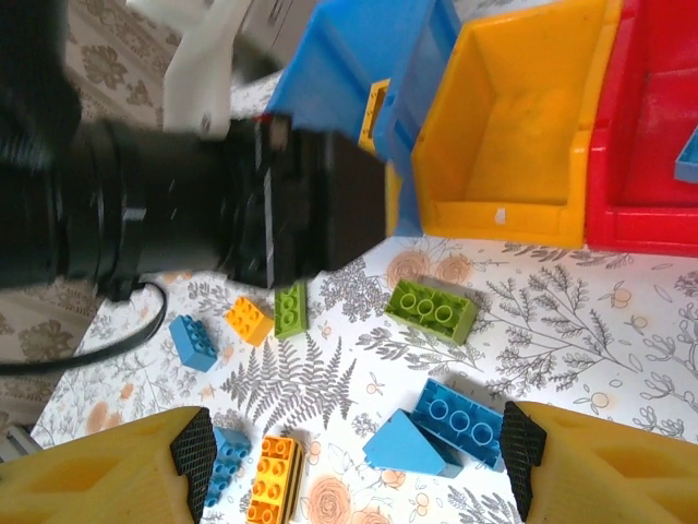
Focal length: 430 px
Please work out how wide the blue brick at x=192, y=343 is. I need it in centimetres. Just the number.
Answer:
3.3
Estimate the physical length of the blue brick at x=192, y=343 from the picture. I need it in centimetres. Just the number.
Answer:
6.6
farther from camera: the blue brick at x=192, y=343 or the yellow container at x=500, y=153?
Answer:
blue brick
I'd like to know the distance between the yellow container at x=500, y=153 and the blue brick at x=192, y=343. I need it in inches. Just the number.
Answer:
13.9
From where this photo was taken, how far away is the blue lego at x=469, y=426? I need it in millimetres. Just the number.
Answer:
268
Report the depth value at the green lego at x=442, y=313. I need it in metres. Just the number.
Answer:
0.318
